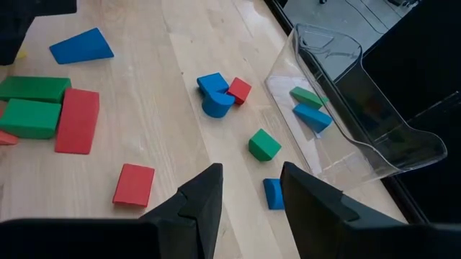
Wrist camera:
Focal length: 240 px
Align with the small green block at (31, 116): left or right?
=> left
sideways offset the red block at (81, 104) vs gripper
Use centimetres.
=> left 16.3
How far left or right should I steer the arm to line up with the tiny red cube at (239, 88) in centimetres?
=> left 0.1
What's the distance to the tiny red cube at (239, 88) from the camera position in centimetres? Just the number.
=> 34.9
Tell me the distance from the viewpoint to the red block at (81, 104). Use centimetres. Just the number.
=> 23.3
